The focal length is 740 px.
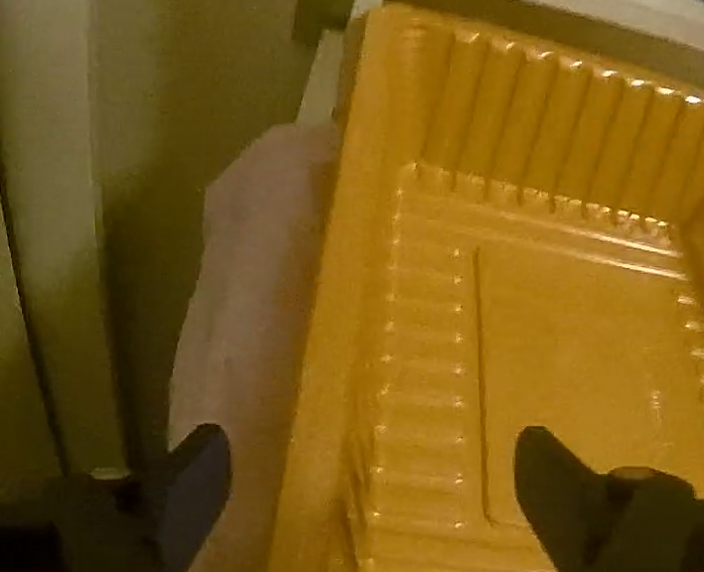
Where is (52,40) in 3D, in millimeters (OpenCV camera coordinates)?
(-168, -135, 372)

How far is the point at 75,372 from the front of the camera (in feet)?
1.930

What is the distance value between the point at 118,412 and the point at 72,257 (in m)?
0.194

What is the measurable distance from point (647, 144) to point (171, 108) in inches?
11.59

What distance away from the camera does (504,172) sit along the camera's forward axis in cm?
31.7

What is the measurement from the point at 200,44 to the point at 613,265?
0.896 ft

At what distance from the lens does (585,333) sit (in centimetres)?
26.9

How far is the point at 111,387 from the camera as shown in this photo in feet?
1.971

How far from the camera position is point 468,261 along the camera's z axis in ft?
0.936

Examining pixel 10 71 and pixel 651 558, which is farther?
pixel 10 71

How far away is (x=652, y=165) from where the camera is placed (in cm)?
31.1

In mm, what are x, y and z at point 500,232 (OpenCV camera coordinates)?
(61, -22, 301)

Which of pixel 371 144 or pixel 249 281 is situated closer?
pixel 371 144

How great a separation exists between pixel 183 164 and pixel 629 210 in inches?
11.57

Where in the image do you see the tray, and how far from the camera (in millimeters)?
(555, 267), 293 millimeters

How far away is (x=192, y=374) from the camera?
0.840ft

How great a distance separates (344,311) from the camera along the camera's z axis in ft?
0.577
